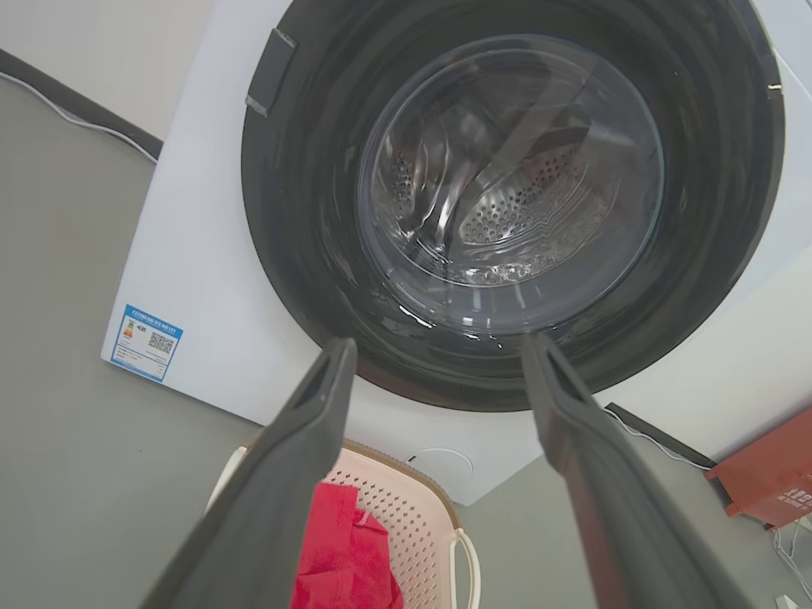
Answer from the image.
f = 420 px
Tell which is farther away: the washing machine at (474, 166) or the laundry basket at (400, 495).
laundry basket

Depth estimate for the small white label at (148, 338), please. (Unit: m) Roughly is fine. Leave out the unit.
0.49

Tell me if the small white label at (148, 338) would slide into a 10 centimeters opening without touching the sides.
yes

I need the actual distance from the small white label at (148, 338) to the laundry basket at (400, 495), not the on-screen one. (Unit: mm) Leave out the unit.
371

